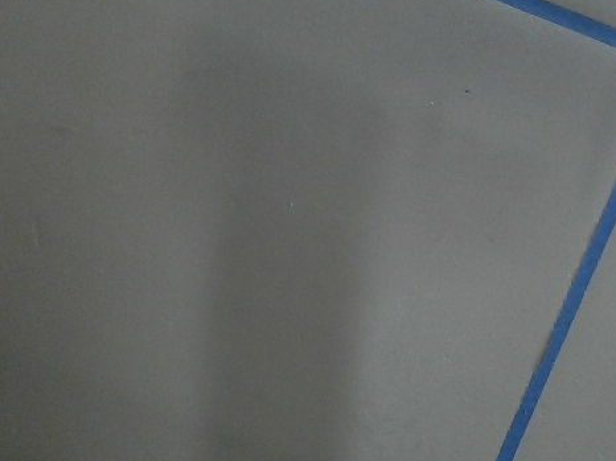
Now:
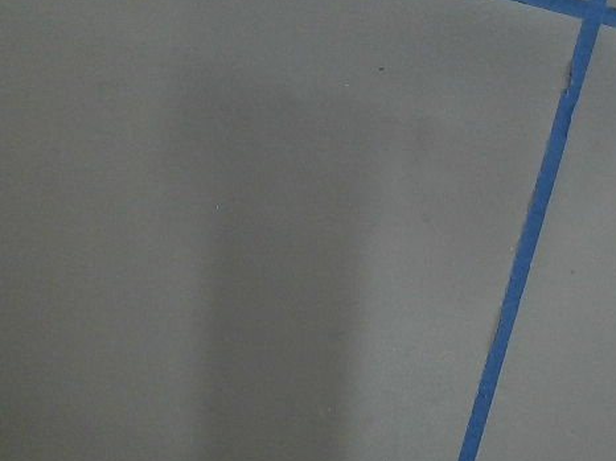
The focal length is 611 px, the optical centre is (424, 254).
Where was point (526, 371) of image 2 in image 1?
[567, 394]
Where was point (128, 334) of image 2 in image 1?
[190, 315]
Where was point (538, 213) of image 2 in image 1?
[599, 245]
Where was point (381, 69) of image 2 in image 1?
[467, 91]
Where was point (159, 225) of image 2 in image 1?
[234, 213]
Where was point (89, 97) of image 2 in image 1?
[181, 82]
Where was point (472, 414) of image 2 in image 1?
[510, 428]
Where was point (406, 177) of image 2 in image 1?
[478, 197]
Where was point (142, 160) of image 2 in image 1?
[225, 149]
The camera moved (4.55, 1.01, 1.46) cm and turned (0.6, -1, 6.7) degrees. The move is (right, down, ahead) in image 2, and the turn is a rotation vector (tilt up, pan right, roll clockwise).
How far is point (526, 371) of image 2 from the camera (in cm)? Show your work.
In image 1: (567, 394)
Lens distortion: small
Corrected for the turn = (567, 394) rotated by (-0.6, 1, -6.7) degrees = (594, 383)
Disparity in x = 594 − 526 = 68 px
Pixels from centre = 594 − 424 = 170 px
Depth = (focal length × move right − pixels from centre × move ahead) / disparity = (611 × 4.55 − 170 × 1.46) / 68 = (2780.05 − 248.2) / 68 = 2531.85 / 68 = 37.2 cm
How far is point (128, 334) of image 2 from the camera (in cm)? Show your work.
In image 1: (190, 315)
Lens distortion: small
Corrected for the turn = (190, 315) rotated by (-0.6, 1, -6.7) degrees = (211, 347)
Disparity in x = 211 − 128 = 83 px
Pixels from centre = 211 − 424 = -213 px
Depth = (focal length × move right − pixels from centre × move ahead) / disparity = (611 × 4.55 − (-213) × 1.46) / 83 = (2780.05 − (-310.98)) / 83 = 3091.03 / 83 = 37.2 cm
